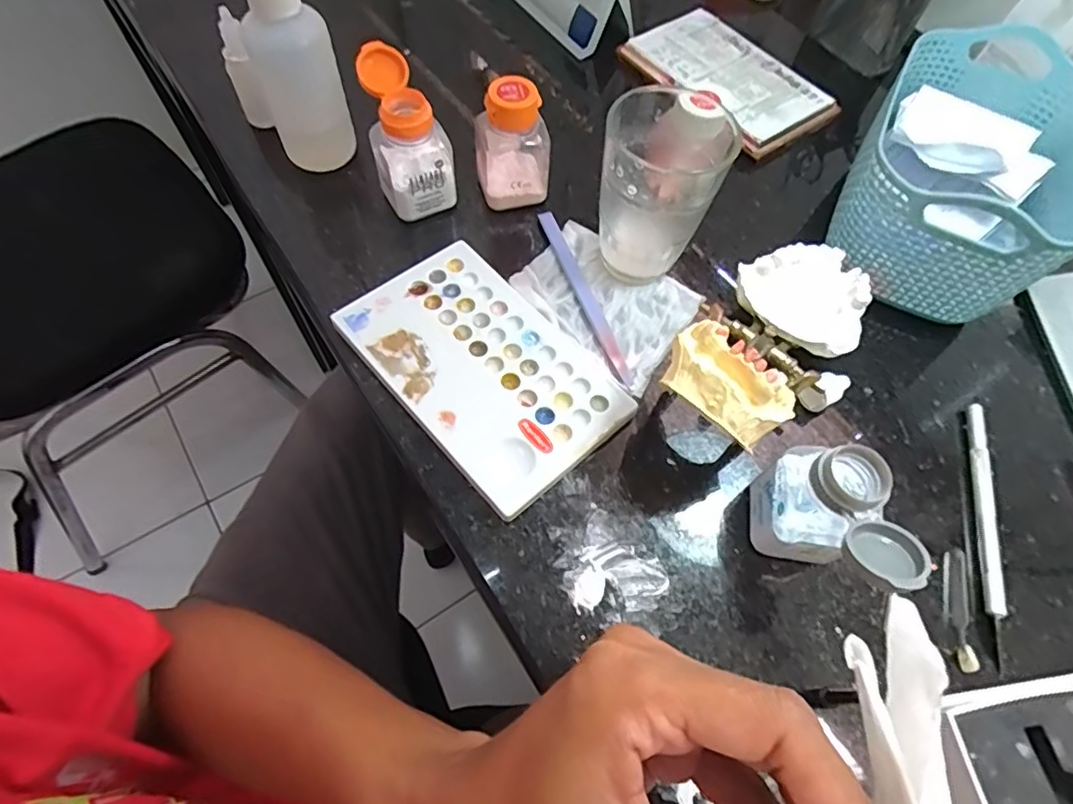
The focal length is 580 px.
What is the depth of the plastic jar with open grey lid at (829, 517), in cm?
25.6
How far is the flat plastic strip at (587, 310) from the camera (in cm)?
35.0
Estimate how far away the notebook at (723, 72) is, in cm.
45.0
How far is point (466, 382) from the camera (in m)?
0.314
